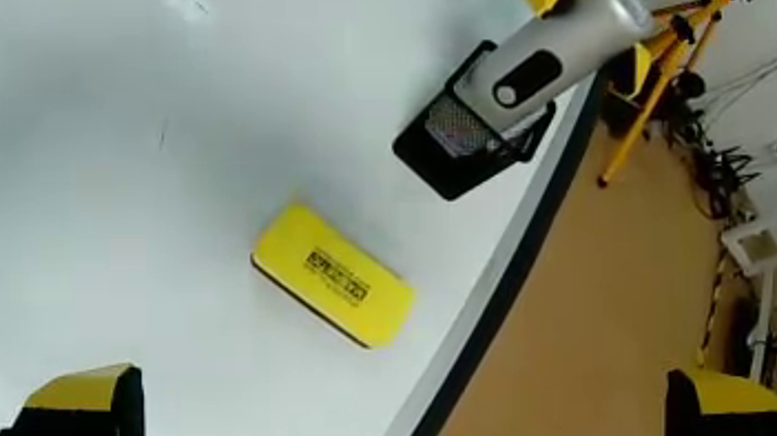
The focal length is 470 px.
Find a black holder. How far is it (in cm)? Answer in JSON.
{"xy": [454, 173], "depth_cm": 37.3}
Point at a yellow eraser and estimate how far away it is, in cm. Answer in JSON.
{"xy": [302, 253], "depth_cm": 29.5}
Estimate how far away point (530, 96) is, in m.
0.287
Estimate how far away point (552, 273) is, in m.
1.430
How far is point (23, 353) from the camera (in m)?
0.205
